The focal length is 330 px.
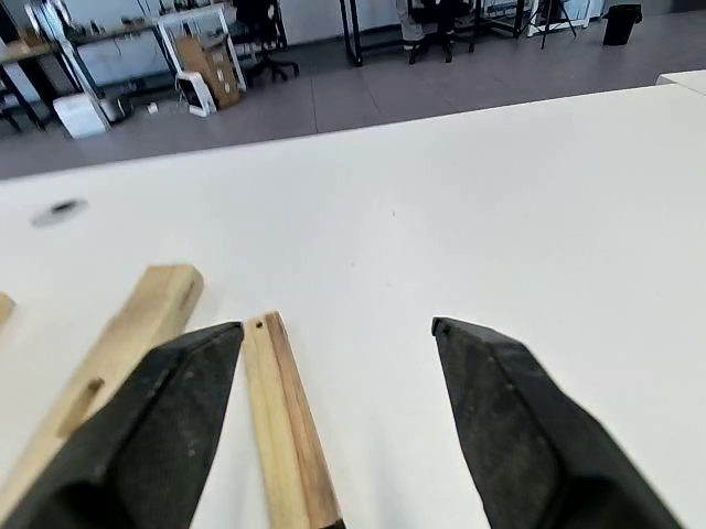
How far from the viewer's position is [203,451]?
74 mm

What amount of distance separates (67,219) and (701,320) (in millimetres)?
544

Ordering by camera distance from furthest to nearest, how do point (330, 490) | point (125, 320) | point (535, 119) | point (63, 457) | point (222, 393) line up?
1. point (535, 119)
2. point (125, 320)
3. point (330, 490)
4. point (222, 393)
5. point (63, 457)

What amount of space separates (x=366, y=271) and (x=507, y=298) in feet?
0.308

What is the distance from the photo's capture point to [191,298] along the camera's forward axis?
9.23 inches

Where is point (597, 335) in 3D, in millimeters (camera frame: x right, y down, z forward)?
(137, 22, 184)

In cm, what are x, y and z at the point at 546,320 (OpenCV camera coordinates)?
(11.7, 1.5, 19.6)

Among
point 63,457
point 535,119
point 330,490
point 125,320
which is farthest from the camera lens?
point 535,119

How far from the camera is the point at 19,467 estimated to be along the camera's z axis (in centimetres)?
15.7

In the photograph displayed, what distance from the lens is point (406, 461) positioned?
0.494 feet

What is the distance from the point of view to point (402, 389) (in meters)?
0.175

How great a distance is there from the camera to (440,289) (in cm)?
22.0

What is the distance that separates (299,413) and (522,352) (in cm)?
11.4

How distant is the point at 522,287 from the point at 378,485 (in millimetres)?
148

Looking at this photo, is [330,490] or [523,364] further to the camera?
[330,490]

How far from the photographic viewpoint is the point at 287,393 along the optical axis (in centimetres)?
16.5

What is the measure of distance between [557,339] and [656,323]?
55 mm

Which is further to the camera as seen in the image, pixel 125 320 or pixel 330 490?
pixel 125 320

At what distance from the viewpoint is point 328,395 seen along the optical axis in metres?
0.174

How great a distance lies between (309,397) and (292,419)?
1.9 cm

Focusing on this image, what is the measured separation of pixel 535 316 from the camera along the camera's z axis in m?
0.198

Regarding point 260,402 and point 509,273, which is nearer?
point 260,402

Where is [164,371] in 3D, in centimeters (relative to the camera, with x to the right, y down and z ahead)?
(-3.5, 1.5, 6.5)
